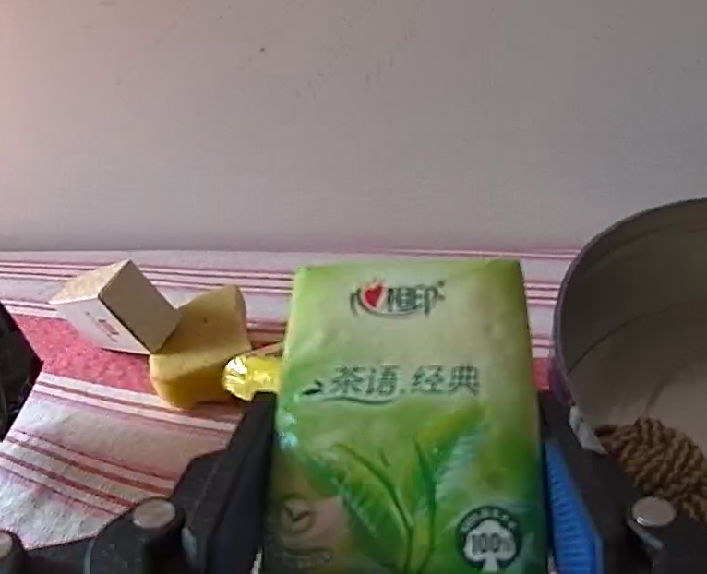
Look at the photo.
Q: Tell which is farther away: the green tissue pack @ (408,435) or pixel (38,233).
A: pixel (38,233)
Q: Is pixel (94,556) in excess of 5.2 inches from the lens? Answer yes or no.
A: No
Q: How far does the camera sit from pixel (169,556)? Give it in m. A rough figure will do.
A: 0.07
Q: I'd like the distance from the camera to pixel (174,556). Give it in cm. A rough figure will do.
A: 7
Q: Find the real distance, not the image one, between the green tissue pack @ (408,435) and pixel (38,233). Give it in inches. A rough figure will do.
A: 19
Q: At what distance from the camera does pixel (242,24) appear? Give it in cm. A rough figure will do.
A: 33
